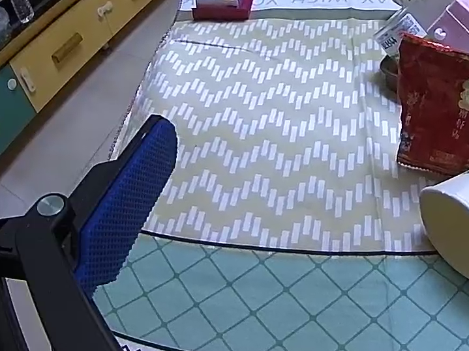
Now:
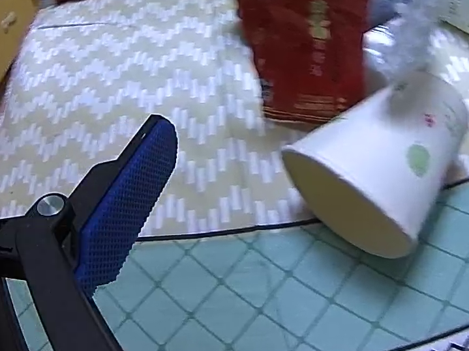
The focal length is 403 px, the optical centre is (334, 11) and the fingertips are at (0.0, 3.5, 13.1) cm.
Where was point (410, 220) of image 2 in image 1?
out of view
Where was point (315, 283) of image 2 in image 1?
[423, 303]
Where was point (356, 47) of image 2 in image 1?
out of view
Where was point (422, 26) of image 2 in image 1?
out of view
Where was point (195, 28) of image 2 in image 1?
[337, 71]
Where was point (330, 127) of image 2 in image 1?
[458, 179]
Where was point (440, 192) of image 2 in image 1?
out of view
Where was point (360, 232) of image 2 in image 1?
out of view
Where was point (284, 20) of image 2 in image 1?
[438, 90]
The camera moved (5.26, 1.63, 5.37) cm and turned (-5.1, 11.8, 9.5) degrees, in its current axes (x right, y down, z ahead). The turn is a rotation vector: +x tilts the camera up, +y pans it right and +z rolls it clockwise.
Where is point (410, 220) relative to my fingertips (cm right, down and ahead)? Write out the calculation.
Match in image 1: out of view, so can't triangulate
Depth ~ 16.4 cm
Right of the camera ~ 3.5 cm
Down from the camera ~ 9.6 cm
Offset = (right, down, depth) - fingertips = (3.5, 9.6, 16.4) - (0.0, 3.5, 13.1) = (3.5, 6.1, 3.3) cm
Would the fingertips close on that exact spot? no
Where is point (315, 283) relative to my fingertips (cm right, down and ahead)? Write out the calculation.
Match in image 1: (423, 303)
Lens distortion: too large to triangulate
Depth ~ 18.1 cm
Right of the camera ~ -1.0 cm
Down from the camera ~ 14.7 cm
Offset = (right, down, depth) - fingertips = (-1.0, 14.7, 18.1) - (0.0, 3.5, 13.1) = (-1.0, 11.2, 5.0) cm
Would the fingertips close on that exact spot? no
